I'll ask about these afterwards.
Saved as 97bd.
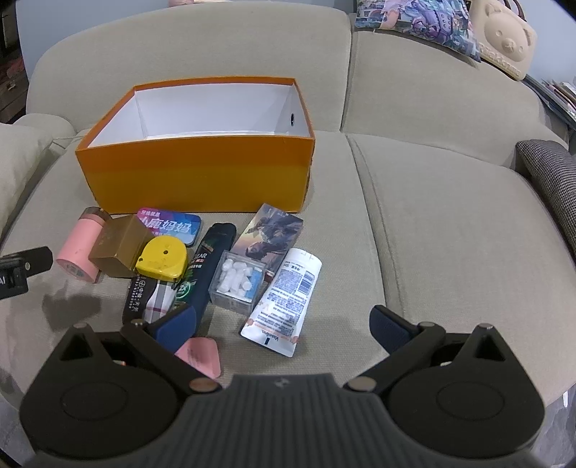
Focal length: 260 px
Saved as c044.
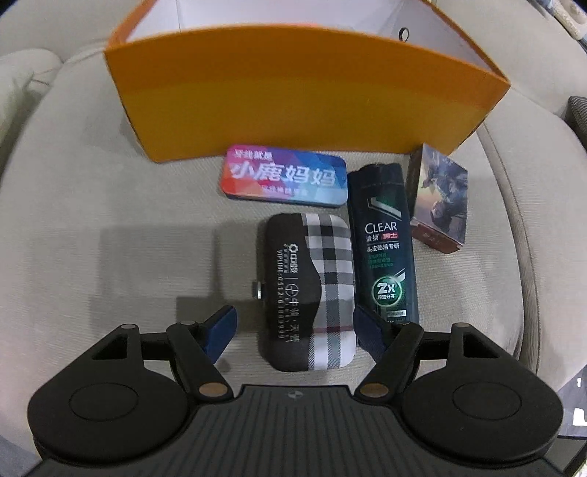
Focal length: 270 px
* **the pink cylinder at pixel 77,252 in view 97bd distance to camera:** 25.6 centimeters
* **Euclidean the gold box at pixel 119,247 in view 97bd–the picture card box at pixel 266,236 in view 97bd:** 17.6 centimeters
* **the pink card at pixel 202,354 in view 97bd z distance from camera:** 23.9 centimeters
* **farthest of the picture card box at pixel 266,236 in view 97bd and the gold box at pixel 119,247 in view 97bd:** The picture card box
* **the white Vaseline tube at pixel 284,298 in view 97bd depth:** 29.2 centimeters
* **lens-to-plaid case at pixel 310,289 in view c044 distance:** 16.2 centimeters
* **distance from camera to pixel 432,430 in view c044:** 4.2 centimeters
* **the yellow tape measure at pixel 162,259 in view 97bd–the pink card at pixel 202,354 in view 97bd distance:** 11.4 centimeters
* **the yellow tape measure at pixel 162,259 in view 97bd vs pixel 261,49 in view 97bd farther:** Pixel 261,49 in view 97bd
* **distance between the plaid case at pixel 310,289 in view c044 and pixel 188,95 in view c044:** 13.3 centimeters
